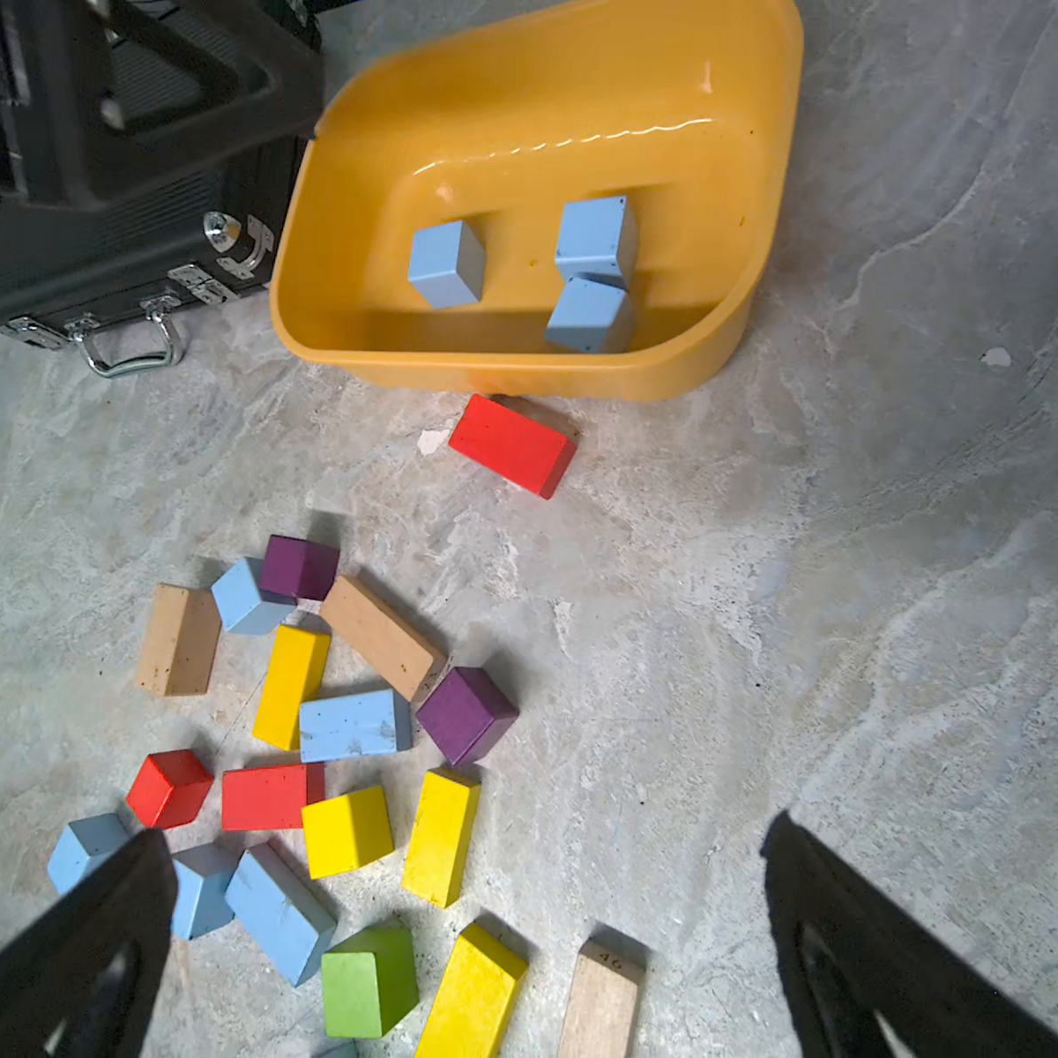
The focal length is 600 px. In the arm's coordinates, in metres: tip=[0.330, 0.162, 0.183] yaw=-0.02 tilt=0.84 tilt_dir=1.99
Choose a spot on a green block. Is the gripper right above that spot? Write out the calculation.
Green block: at (372, 964)
Where the gripper would land: (638, 766)
Error right in the picture: about -0.114 m
Error up in the picture: about -0.078 m
Picture right, in the arm's axes = (cos(yaw), sin(yaw)) = (cos(-0.02), sin(-0.02)) = (1.000, -0.020)
Picture up, in the arm's axes = (-sin(yaw), cos(yaw)) = (0.020, 1.000)
Move = error right * picture right + error up * picture up = -0.114 * (1.000, -0.020) + (-0.078) * (0.020, 1.000) = (-0.116, -0.076) m
New position = tip + move = (0.330, 0.162) + (-0.116, -0.076) = (0.214, 0.086) m
Length of the move = sqrt((-0.116)^2 + (-0.076)^2) = 0.139 m
Lined up (within 0.02 m)? 0.139 >= 0.02, so no
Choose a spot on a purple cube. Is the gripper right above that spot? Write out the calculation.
Purple cube: at (466, 714)
Where the gripper would land: (638, 766)
Error right in the picture: about -0.067 m
Error up in the picture: about 0.020 m
Picture right, in the arm's axes = (cos(yaw), sin(yaw)) = (cos(-0.02), sin(-0.02)) = (1.000, -0.020)
Picture up, in the arm's axes = (-sin(yaw), cos(yaw)) = (0.020, 1.000)
Move = error right * picture right + error up * picture up = -0.067 * (1.000, -0.020) + 0.020 * (0.020, 1.000) = (-0.067, 0.021) m
New position = tip + move = (0.330, 0.162) + (-0.067, 0.021) = (0.263, 0.183) m
Length of the move = sqrt((-0.067)^2 + 0.021^2) = 0.070 m
Lined up (within 0.02 m)? 0.070 >= 0.02, so no
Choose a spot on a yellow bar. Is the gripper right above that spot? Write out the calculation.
Yellow bar: at (301, 648)
Where the gripper would land: (638, 766)
Error right in the picture: about -0.173 m
Error up in the picture: about 0.051 m
Picture right, in the arm's axes = (cos(yaw), sin(yaw)) = (cos(-0.02), sin(-0.02)) = (1.000, -0.020)
Picture up, in the arm's axes = (-sin(yaw), cos(yaw)) = (0.020, 1.000)
Move = error right * picture right + error up * picture up = -0.173 * (1.000, -0.020) + 0.051 * (0.020, 1.000) = (-0.172, 0.054) m
New position = tip + move = (0.330, 0.162) + (-0.172, 0.054) = (0.158, 0.216) m
Length of the move = sqrt((-0.172)^2 + 0.054^2) = 0.180 m
Lined up (within 0.02 m)? 0.180 >= 0.02, so no
